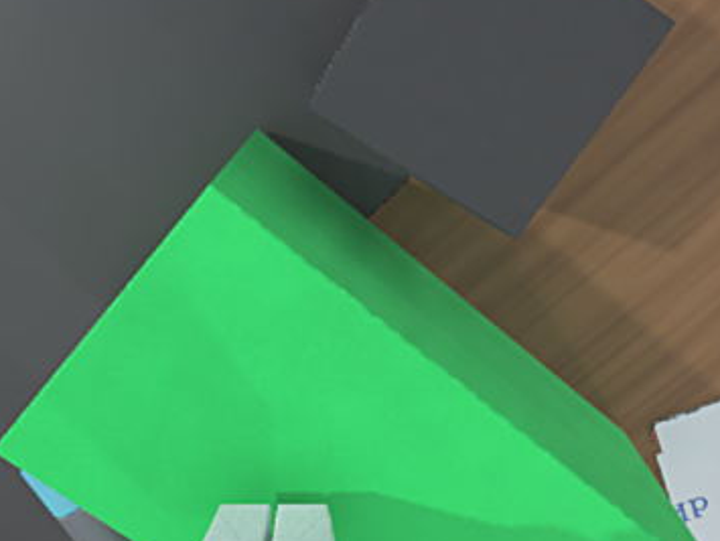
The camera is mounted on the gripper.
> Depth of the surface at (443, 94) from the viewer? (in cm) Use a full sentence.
In this image, the depth of the surface at (443, 94) is roughly 9.1 cm.
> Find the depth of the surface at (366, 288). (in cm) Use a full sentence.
In this image, the depth of the surface at (366, 288) is roughly 9.8 cm.
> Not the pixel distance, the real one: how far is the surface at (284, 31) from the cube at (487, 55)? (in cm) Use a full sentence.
The actual distance between the surface at (284, 31) and the cube at (487, 55) is close to 4.9 cm.
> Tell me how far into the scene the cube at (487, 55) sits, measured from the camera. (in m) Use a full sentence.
The cube at (487, 55) lies at roughly 0.089 m from the camera.
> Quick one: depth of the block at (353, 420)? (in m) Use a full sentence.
Looking through the camera, the block at (353, 420) is about 0.097 m away.
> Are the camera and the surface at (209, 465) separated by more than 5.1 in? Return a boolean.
false
